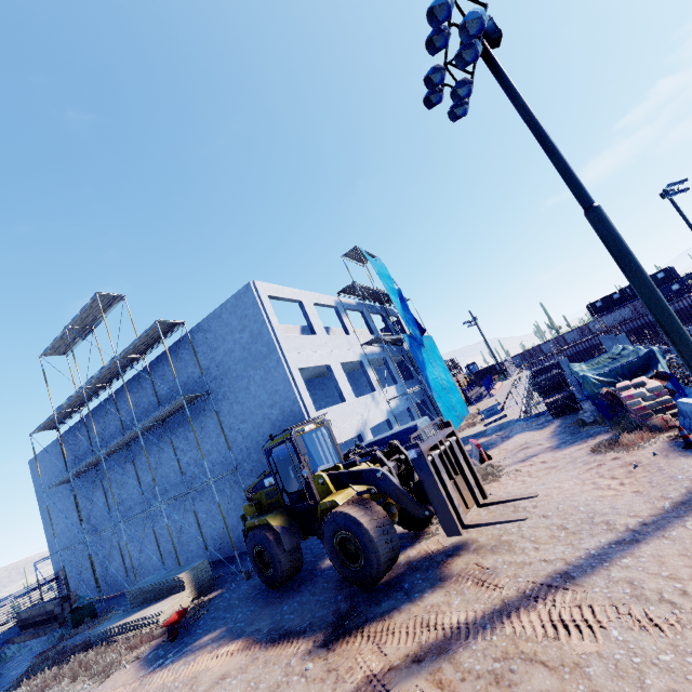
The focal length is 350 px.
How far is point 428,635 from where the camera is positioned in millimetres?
5852

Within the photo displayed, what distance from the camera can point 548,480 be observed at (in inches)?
393

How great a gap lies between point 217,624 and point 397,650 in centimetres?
727

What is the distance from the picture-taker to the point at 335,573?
33.3 feet

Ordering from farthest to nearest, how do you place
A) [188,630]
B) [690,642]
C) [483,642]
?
1. [188,630]
2. [483,642]
3. [690,642]

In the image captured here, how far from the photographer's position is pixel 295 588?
10375 millimetres

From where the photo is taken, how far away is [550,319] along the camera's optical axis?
71.7 metres

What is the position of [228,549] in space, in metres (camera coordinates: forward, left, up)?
(17.73, 6.01, -10.45)

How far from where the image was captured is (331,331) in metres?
29.7

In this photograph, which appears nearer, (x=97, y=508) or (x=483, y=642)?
(x=483, y=642)

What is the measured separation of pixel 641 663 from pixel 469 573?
3451 millimetres

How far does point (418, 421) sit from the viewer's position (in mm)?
13805

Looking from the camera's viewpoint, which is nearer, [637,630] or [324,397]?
[637,630]

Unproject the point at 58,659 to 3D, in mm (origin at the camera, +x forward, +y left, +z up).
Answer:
(13750, 11408, -12439)

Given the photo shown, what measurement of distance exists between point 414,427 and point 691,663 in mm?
9779

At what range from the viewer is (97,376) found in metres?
19.5

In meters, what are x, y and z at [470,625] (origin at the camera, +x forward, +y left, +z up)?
(5.61, -2.02, -4.53)

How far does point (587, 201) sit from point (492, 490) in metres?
8.64

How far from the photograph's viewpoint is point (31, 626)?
21.3 metres

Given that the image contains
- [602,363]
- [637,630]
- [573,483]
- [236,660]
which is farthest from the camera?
[602,363]

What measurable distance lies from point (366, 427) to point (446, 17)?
53.0 feet

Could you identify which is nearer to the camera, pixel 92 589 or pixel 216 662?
pixel 216 662

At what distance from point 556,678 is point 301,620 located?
614 cm
